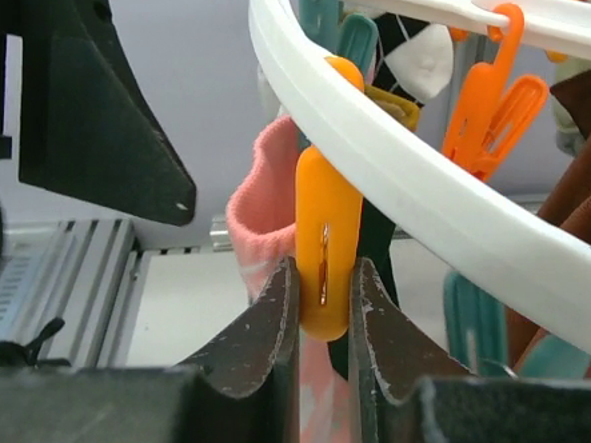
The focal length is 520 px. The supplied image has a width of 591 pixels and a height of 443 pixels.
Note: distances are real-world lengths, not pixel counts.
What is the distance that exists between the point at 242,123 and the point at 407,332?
53.5cm

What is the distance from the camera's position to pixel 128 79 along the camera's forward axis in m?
0.17

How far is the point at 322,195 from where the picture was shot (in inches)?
4.67

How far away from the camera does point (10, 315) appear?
0.59m

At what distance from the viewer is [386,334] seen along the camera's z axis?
0.09 meters

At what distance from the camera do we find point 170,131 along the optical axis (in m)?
0.61

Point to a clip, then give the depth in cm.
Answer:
(326,223), 12.2 cm

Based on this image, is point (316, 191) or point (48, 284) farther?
point (48, 284)

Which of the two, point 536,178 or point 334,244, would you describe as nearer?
point 334,244

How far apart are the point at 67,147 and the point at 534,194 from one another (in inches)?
23.79

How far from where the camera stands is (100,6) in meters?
0.18

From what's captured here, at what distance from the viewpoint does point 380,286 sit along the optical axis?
0.12m

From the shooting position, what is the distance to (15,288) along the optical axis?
2.016 ft

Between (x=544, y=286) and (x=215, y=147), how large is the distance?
563 mm

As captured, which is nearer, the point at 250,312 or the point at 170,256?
the point at 250,312

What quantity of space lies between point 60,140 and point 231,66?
402mm

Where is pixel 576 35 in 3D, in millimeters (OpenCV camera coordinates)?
(88, -59, 154)

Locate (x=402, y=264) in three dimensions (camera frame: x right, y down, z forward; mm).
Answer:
(125, 50, 606)
